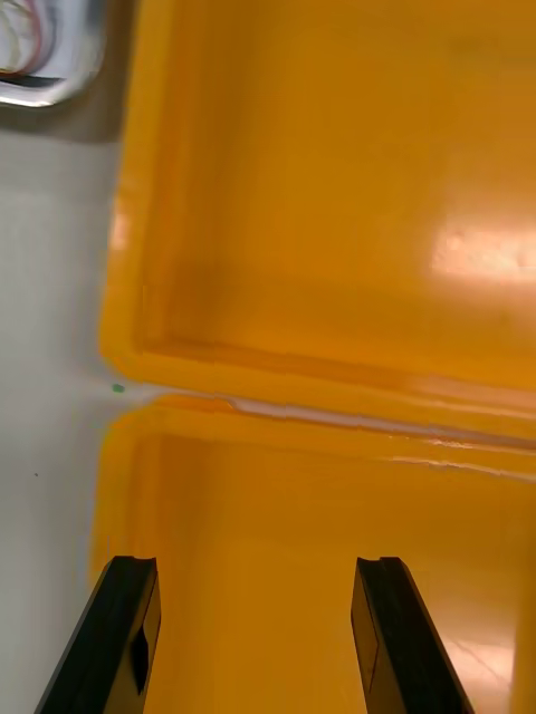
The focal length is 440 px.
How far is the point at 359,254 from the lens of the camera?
11.00 inches

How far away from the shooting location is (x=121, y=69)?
0.270m

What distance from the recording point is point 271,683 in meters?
0.308

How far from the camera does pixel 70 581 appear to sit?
0.984 ft

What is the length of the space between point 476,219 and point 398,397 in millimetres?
138

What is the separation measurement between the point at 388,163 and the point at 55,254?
21.8 centimetres

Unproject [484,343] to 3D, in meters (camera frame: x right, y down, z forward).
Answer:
(0.147, -0.009, 0.285)

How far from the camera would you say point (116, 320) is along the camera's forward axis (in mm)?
218

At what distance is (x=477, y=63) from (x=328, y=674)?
0.416 m

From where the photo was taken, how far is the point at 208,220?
0.277 m

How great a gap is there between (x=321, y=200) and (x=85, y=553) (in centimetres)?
28.2

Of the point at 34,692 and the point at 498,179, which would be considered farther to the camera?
the point at 34,692

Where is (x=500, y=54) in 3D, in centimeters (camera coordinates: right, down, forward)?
(14.9, -18.6, 26.8)

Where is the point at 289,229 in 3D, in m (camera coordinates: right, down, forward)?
(0.020, -0.080, 0.278)

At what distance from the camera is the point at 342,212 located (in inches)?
10.90

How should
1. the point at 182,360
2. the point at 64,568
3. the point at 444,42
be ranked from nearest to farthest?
the point at 182,360 < the point at 444,42 < the point at 64,568

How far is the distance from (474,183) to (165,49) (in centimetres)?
19.6

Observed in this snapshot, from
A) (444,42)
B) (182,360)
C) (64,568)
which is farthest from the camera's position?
(64,568)

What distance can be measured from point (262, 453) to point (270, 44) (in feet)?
0.844

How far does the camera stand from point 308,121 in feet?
0.891

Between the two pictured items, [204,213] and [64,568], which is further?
[64,568]

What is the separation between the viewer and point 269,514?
29.6cm

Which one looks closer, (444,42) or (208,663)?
(444,42)
